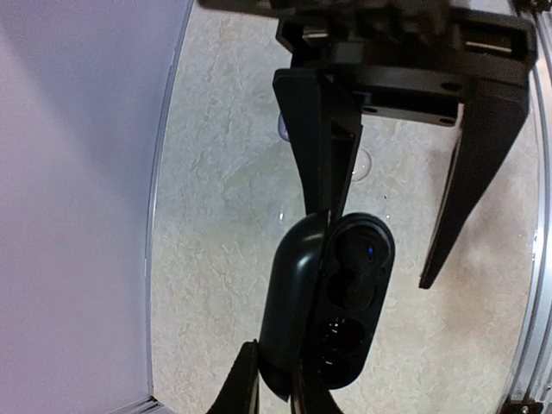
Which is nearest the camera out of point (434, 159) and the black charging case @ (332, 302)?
black charging case @ (332, 302)
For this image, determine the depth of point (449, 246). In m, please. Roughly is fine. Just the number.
0.09
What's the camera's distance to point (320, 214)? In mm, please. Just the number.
90
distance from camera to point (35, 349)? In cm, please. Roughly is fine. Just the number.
39
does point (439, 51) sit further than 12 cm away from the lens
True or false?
false
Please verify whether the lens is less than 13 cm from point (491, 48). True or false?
true
